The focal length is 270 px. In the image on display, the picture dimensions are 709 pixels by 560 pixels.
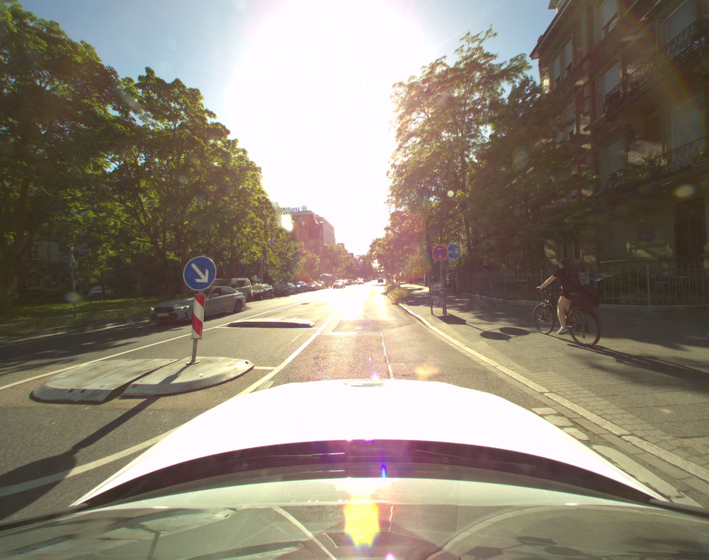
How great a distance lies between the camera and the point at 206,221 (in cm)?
1507

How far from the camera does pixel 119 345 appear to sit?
266 inches

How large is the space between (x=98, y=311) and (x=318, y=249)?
65.1 m

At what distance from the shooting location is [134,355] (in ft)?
18.3

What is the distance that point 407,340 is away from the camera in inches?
262

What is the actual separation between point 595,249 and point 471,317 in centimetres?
978

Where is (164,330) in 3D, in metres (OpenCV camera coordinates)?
(-6.48, 1.73, 8.84)

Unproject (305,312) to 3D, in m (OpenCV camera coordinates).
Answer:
(-2.52, 1.58, 12.37)

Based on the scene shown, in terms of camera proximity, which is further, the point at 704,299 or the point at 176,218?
the point at 176,218

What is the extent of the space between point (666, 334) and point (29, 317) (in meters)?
23.8

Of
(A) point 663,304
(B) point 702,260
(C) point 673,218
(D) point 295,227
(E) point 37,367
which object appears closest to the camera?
(E) point 37,367

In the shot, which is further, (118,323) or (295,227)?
(295,227)

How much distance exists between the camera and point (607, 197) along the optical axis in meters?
13.0

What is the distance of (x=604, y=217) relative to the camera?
13.2m

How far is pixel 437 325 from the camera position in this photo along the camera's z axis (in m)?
8.62

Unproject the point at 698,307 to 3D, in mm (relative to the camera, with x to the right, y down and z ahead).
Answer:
(9780, 830, 7662)

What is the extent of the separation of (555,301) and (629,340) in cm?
135

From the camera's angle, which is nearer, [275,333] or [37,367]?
[37,367]

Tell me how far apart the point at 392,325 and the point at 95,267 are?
25.6m

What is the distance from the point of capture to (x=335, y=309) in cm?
1346

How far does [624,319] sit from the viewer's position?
6884 millimetres

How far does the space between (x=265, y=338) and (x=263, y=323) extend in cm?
212

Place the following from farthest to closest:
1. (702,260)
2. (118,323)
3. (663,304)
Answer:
(118,323) > (702,260) > (663,304)
